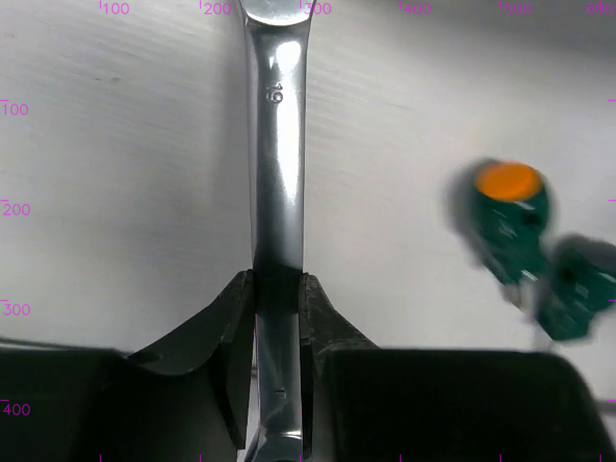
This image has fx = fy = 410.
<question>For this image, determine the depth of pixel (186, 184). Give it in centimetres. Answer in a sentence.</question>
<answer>It's about 17 cm away.</answer>
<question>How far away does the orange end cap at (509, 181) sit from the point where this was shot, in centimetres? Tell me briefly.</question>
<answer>Estimated at 17 cm.</answer>
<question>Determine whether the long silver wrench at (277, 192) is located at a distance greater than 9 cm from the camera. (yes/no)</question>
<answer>yes</answer>
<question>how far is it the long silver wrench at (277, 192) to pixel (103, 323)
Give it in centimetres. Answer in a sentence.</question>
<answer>They're about 13 cm apart.</answer>
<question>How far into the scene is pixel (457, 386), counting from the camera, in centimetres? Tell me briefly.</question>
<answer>3 cm or so.</answer>
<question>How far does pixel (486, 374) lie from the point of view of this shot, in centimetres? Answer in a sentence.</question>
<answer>That's 3 cm.</answer>
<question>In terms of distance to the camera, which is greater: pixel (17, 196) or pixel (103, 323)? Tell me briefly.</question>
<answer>Pixel (103, 323).</answer>
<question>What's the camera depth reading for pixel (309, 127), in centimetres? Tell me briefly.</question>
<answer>Close to 17 cm.</answer>
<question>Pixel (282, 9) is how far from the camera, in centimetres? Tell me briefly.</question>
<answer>Approximately 12 cm.</answer>
